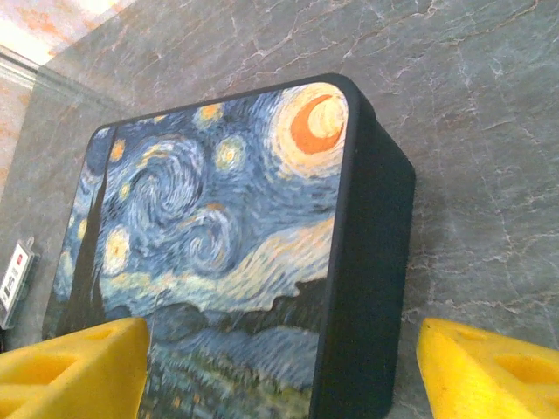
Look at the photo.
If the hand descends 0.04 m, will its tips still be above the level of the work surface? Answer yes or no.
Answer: Yes
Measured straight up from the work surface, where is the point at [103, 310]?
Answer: 0.075 m
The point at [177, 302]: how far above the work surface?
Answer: 0.074 m
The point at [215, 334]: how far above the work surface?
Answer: 0.074 m
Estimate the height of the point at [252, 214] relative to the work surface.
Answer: 0.074 m
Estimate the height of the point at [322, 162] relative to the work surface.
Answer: 0.074 m
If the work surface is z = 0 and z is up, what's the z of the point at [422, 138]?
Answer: 0.000 m
